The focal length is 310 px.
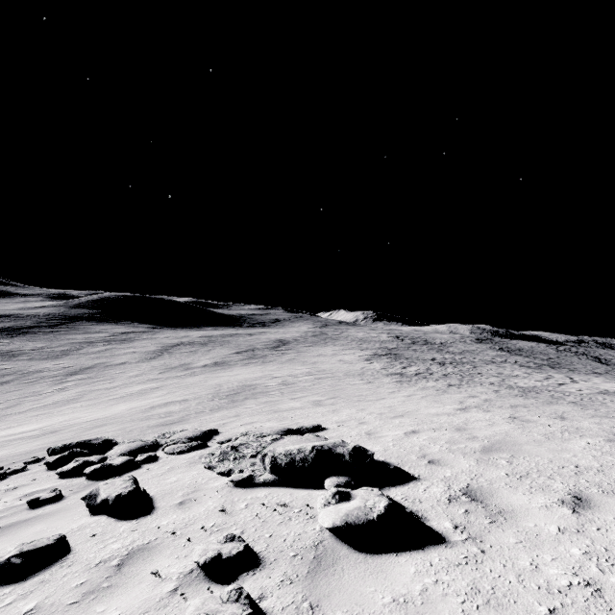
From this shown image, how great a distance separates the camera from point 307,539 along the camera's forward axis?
342 cm

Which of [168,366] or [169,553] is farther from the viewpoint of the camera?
[168,366]

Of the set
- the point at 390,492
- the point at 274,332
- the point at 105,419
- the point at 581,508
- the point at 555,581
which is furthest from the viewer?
the point at 274,332

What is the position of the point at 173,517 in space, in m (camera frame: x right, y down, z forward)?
(-1.91, 2.99, 4.38)

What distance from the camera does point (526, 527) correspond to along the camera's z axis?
318 centimetres

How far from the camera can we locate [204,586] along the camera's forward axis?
112 inches

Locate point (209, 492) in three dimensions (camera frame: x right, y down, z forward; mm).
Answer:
(-1635, 3102, 5156)

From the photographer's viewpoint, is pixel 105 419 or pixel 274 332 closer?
pixel 105 419

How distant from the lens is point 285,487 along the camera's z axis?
197 inches

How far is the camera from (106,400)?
22.7 m

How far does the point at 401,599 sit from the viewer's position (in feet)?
7.97

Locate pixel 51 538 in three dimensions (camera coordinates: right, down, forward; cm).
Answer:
(-323, 291, 388)

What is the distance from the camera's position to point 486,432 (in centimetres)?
705

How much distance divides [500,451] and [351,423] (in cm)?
459

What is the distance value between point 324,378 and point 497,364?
90.5 feet

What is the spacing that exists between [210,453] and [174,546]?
3097 mm

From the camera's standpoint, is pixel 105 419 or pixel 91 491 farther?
pixel 105 419

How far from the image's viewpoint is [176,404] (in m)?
18.5

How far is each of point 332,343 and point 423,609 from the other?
5635cm

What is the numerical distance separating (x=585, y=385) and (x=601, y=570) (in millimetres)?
21682

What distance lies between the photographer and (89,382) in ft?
100

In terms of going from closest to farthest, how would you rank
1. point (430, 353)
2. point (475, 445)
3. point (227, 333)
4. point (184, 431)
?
point (475, 445) → point (184, 431) → point (430, 353) → point (227, 333)

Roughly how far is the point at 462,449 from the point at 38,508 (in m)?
7.86
